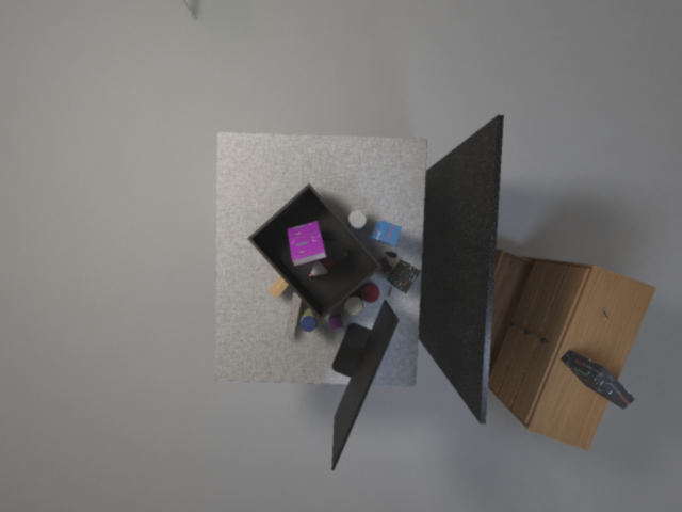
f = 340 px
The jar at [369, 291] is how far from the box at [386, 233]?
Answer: About 0.26m.
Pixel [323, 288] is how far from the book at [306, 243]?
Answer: About 0.25m.
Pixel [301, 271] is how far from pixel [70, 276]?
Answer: About 1.91m.
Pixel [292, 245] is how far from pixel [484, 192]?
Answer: About 0.71m.
